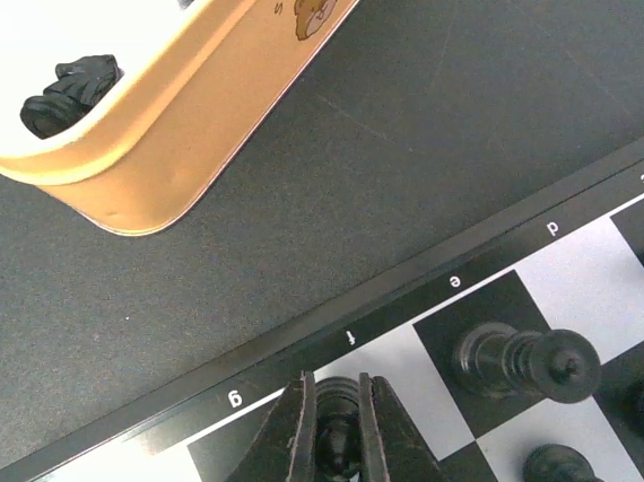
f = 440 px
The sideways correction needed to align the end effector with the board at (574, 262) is sixty-four millimetres to the right.
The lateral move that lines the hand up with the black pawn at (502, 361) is thirty-three millimetres to the right.
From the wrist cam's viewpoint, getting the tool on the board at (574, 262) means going up.
